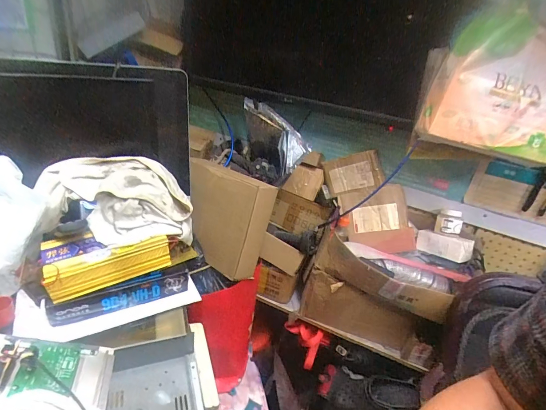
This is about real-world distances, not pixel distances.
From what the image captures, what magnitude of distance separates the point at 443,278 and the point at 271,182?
572mm

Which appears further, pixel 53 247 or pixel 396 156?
pixel 396 156

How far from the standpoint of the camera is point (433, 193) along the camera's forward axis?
1.036 meters

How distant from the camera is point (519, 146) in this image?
0.738 metres

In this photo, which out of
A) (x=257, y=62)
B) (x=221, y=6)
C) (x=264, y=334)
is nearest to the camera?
(x=221, y=6)

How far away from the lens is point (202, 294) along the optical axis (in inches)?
34.16

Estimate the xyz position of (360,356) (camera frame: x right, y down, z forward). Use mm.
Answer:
(315, 547, 1156)

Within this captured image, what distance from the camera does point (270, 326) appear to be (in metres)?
1.397

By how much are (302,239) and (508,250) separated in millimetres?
648

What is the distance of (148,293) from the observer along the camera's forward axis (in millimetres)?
677

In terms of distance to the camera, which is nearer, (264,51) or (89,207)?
(89,207)

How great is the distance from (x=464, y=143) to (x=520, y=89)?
0.154 m

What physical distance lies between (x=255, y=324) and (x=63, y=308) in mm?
917

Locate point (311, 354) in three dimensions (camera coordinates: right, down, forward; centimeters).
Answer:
(13.9, 54.2, 116.1)

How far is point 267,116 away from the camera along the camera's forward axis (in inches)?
41.12

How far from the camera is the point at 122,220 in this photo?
2.152 feet

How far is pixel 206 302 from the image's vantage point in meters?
0.870

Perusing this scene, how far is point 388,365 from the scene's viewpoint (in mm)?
1132

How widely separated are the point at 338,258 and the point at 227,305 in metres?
0.352

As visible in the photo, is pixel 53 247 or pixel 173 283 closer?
pixel 53 247

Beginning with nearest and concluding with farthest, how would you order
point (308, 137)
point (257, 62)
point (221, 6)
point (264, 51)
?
point (221, 6), point (264, 51), point (257, 62), point (308, 137)

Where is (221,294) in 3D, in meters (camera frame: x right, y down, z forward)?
(-0.143, 0.250, 0.890)

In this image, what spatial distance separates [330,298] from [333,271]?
0.111 metres
